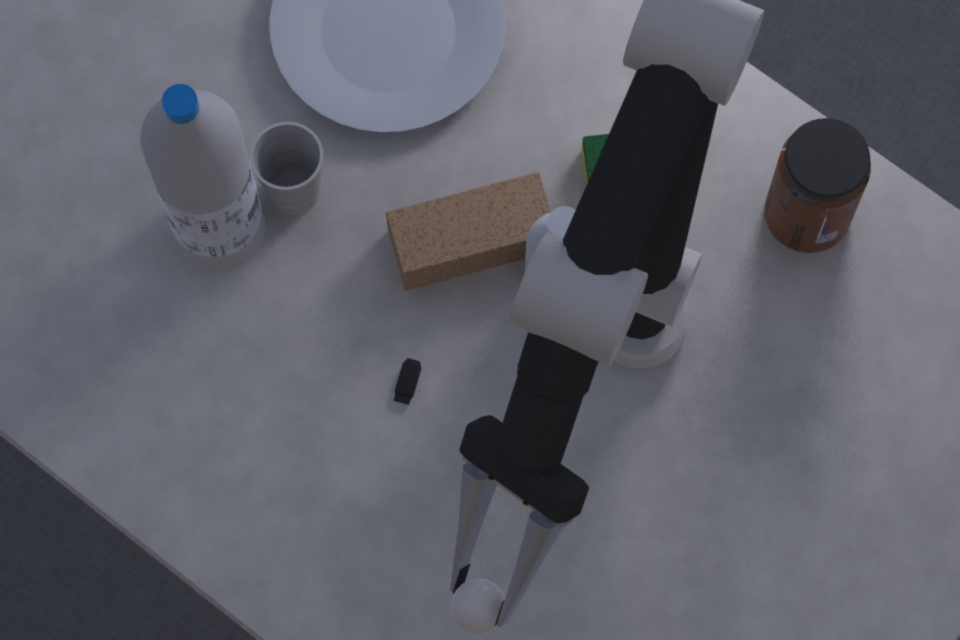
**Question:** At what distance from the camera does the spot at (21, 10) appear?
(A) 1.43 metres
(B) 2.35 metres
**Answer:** (B)

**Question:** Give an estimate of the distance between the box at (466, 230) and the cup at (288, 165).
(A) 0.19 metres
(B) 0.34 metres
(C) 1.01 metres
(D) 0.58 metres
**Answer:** (A)

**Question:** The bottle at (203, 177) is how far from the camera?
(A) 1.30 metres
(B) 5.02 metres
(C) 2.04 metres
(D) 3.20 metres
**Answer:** (C)

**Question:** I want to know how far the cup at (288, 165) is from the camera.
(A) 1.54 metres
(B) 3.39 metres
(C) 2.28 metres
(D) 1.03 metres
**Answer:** (C)

